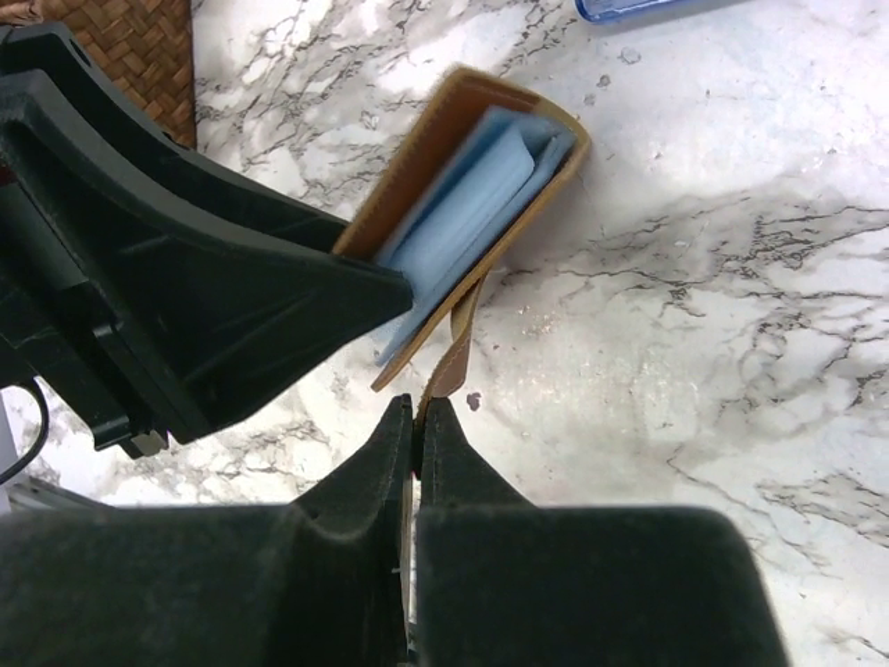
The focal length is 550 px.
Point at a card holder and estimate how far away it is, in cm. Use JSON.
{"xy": [474, 103], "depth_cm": 16.4}
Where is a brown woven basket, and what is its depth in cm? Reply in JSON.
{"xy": [136, 40], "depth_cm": 28.8}
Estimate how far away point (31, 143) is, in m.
0.108
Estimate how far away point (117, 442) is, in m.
0.149
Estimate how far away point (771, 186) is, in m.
0.175
